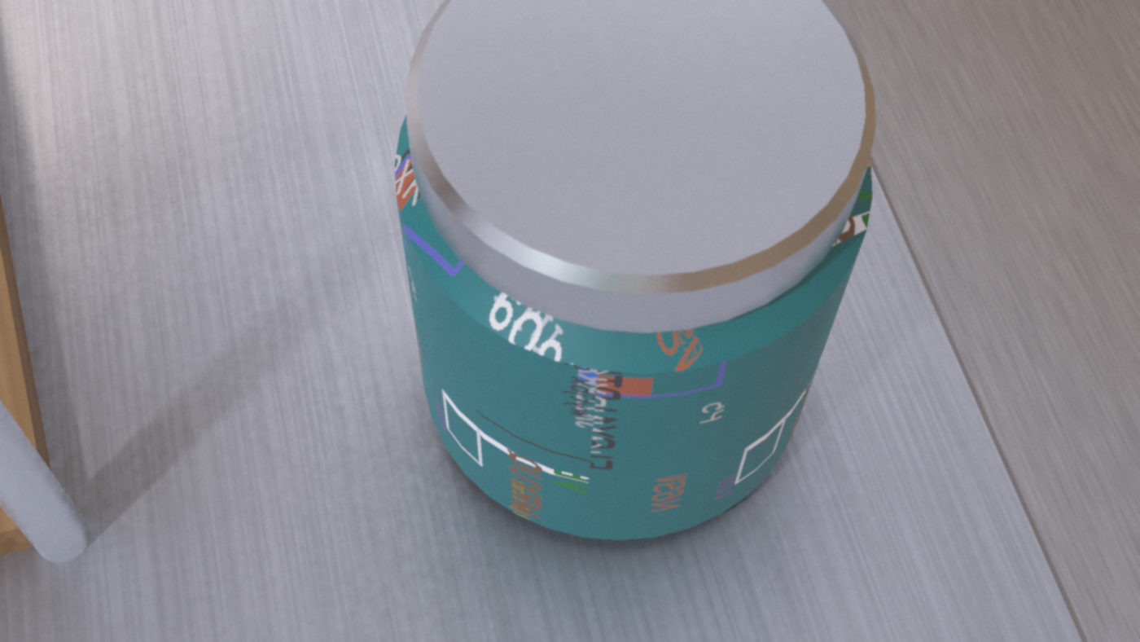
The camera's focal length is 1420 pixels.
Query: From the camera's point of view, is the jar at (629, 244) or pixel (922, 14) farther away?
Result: pixel (922, 14)
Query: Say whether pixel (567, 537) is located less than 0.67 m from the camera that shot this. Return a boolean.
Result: true
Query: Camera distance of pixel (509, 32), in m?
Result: 0.224 m
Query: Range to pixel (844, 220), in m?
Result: 0.218 m
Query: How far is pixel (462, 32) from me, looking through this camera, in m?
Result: 0.224 m
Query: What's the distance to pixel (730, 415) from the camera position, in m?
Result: 0.237 m
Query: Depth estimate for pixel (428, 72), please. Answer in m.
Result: 0.219 m
